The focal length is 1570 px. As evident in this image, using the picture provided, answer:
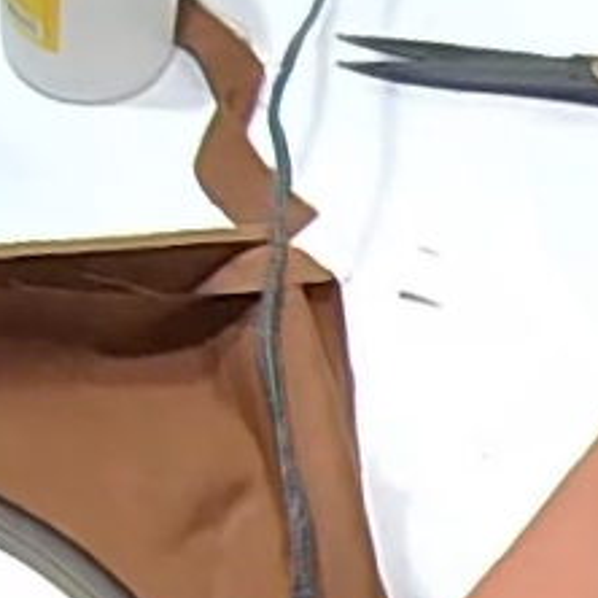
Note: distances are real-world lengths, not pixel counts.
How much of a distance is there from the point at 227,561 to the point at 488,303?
21.9 centimetres

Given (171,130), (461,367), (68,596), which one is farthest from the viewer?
(171,130)

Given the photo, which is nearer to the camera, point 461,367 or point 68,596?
point 68,596

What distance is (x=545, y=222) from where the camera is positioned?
694mm

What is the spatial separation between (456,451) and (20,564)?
0.203 metres

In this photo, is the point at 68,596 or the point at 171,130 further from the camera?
the point at 171,130

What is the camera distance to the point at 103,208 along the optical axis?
27.92 inches

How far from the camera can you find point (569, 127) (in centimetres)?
73.8

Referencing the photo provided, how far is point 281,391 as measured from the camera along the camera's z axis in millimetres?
452

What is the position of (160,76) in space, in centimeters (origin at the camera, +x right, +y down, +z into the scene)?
(-6.4, -10.2, 71.8)

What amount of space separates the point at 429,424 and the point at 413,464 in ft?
0.061

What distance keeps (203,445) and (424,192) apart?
0.229 m

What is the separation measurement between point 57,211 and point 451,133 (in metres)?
0.183

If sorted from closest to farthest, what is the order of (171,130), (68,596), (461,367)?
(68,596)
(461,367)
(171,130)

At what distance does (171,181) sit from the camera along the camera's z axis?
0.711m

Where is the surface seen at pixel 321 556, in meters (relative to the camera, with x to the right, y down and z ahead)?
(0.006, 0.069, 0.429)

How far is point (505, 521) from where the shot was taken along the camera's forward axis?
613 mm

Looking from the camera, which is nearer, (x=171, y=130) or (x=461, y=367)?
(x=461, y=367)

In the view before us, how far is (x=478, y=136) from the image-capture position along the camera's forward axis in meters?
0.726

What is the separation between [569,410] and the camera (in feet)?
2.094

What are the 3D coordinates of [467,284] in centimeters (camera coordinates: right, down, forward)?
(7.0, -0.6, 66.8)

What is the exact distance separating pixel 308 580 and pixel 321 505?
23 mm

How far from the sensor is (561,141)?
0.730 m
